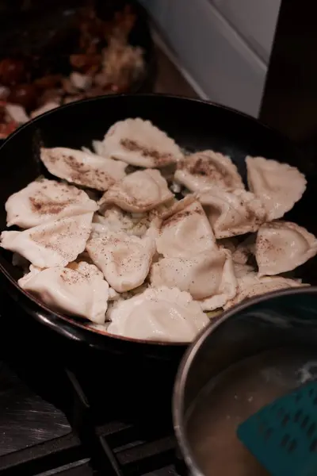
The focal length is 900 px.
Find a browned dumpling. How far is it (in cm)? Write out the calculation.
Pixel: (82, 167)
Edge pixels: (40, 157), (124, 176)
Span in the image = √((124 - 40)² + (176 - 157)²) = 86 px
Physical span ≈ 7.9 cm
Distance from the camera = focal length × physical span / span in the image = 900 × 7.9 / 86 = 82.7 cm
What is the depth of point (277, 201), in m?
0.820
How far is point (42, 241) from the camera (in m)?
0.748
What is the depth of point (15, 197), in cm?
77.6
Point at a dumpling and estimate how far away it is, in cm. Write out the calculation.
Pixel: (158, 316)
Edge pixels: (108, 316), (207, 316)
Span in the image = 207 - 108 = 99 px
Physical span ≈ 7.7 cm
Distance from the camera = focal length × physical span / span in the image = 900 × 7.7 / 99 = 70.0 cm
